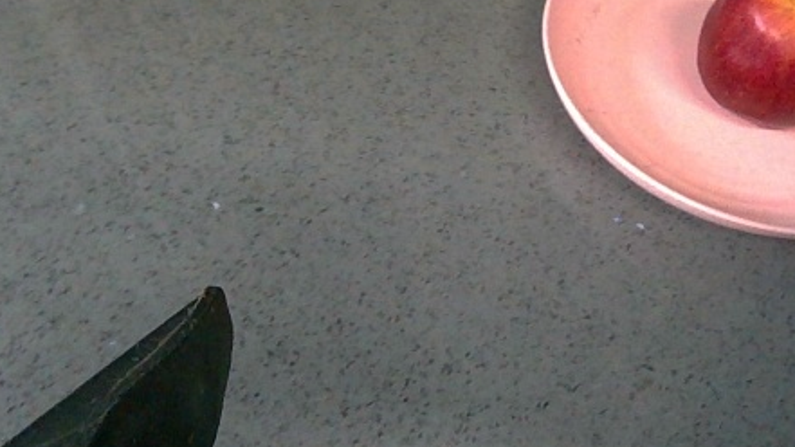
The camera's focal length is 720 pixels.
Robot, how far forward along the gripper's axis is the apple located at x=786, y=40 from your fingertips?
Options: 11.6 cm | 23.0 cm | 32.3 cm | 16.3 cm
23.0 cm
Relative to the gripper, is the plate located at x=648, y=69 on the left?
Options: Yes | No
No
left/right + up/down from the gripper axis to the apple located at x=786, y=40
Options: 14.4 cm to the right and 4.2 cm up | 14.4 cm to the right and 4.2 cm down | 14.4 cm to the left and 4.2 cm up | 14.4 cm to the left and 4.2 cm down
14.4 cm to the right and 4.2 cm down
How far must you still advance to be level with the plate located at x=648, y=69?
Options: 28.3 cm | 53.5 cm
28.3 cm
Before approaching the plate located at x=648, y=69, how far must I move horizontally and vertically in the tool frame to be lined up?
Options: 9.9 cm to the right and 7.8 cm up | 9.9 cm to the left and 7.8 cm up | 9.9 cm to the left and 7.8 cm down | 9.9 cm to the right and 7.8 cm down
9.9 cm to the right and 7.8 cm down
